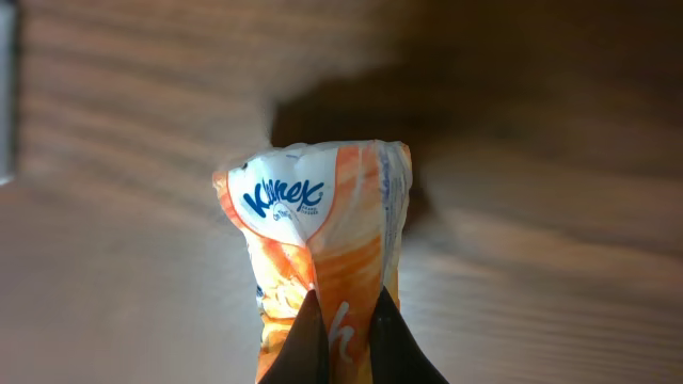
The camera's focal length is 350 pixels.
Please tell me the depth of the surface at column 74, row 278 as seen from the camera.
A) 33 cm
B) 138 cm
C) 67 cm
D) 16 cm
D) 16 cm

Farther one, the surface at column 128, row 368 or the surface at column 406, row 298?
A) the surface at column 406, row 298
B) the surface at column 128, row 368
B) the surface at column 128, row 368

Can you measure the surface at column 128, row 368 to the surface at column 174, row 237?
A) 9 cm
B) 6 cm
A) 9 cm

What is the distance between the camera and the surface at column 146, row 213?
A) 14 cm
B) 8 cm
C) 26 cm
A) 14 cm

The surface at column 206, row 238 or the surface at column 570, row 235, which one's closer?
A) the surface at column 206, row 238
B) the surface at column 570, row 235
B) the surface at column 570, row 235

